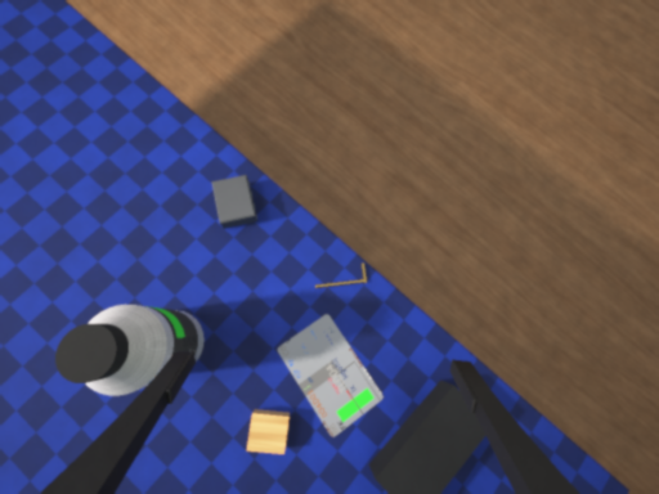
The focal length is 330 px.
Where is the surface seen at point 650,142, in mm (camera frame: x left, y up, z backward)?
(-1327, 433, -1368)

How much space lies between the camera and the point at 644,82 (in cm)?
143.8

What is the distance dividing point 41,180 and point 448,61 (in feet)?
4.956

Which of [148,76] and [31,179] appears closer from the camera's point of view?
[31,179]

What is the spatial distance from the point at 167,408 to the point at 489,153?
4.512 feet

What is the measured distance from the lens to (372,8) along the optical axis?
1428 mm

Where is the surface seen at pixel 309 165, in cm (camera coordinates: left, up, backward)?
(7.4, 30.5, -123.5)

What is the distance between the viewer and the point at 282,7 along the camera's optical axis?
1.395 metres

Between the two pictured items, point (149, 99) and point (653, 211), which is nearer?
point (149, 99)

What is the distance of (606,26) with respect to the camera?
1498 millimetres

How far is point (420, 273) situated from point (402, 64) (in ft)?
2.855

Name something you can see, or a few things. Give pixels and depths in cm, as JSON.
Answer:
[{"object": "hex key", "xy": [345, 282], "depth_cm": 30.1}, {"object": "bottle", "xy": [126, 347], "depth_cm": 18.4}, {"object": "card", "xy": [330, 375], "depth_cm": 28.4}, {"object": "block", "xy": [429, 444], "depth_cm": 25.3}]

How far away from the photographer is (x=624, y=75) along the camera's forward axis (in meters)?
1.440

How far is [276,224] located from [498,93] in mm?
1436

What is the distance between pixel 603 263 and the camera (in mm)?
1227

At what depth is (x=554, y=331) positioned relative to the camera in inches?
45.44

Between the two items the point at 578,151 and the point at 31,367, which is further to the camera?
the point at 578,151

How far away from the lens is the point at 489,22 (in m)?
1.455
